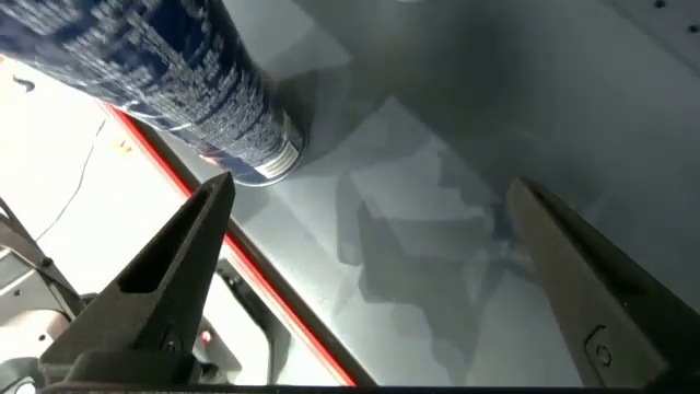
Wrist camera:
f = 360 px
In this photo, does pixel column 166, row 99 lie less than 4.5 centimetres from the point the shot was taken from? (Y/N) N.
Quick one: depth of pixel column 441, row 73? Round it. 25 centimetres.
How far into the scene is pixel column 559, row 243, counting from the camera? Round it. 9 centimetres.
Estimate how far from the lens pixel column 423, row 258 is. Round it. 23 centimetres.
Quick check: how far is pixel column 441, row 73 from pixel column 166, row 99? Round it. 20 centimetres.
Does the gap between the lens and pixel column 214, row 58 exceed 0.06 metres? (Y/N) Y.
